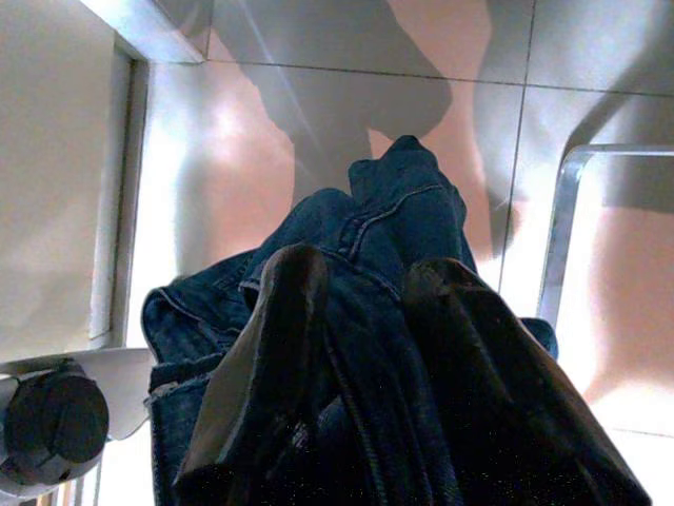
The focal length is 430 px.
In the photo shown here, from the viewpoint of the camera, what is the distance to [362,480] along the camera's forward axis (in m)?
0.07

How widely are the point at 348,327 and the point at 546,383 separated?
4.6 cm

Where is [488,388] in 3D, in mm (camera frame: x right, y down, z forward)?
(23, 21, 64)

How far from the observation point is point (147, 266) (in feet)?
2.22

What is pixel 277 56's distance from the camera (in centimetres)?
63.2

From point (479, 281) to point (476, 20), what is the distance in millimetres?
638

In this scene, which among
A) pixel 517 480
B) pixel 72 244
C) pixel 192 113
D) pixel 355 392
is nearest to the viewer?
pixel 517 480

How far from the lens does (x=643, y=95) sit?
0.58 metres

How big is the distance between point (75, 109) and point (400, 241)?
0.50m

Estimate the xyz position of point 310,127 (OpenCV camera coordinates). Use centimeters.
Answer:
(-3.8, -18.1, 63.5)

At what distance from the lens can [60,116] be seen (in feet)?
1.54

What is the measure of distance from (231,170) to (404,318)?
59.9cm

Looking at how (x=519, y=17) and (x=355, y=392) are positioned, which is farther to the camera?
(x=519, y=17)

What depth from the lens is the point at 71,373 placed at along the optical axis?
0.35 metres

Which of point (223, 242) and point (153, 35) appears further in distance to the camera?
point (223, 242)

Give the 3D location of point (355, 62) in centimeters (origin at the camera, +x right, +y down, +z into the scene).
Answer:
(2.9, -27.1, 61.9)

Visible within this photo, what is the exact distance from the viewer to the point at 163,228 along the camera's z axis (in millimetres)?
672

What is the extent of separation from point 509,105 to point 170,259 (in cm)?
56.3

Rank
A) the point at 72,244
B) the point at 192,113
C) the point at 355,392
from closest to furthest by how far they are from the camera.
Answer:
the point at 355,392 → the point at 72,244 → the point at 192,113

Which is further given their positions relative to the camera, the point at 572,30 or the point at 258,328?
the point at 572,30

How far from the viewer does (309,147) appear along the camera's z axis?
638 mm

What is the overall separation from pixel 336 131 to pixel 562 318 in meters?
0.44

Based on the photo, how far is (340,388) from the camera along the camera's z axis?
0.08 m
